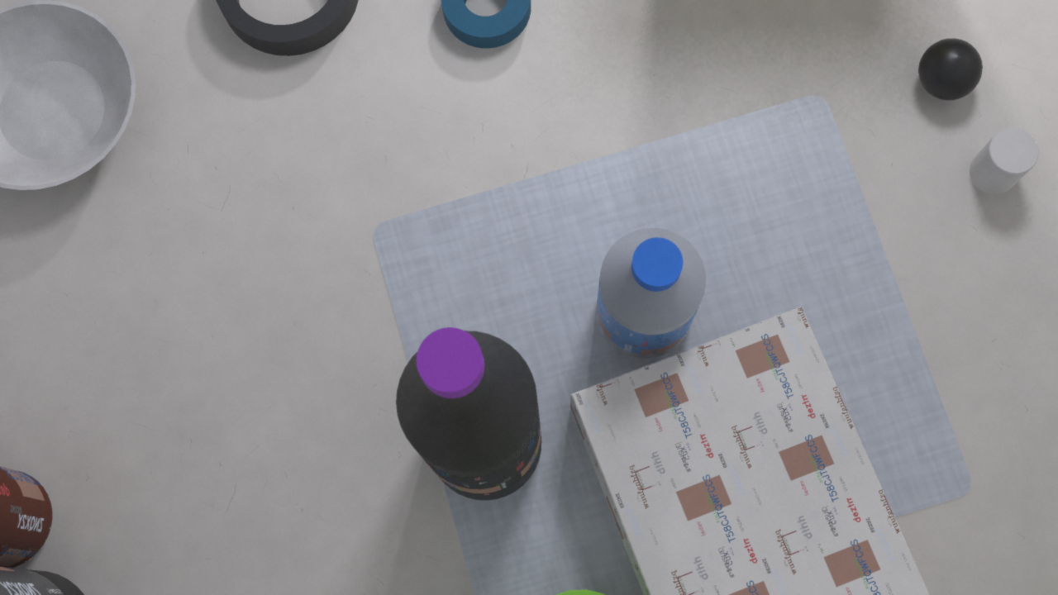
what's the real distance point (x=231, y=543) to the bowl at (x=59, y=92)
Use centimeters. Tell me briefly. approx 34.9cm
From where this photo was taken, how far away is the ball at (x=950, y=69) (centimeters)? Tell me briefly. 91.0cm from the camera.
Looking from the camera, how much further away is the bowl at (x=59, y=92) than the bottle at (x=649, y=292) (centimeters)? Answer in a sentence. It's 15.9cm farther away.
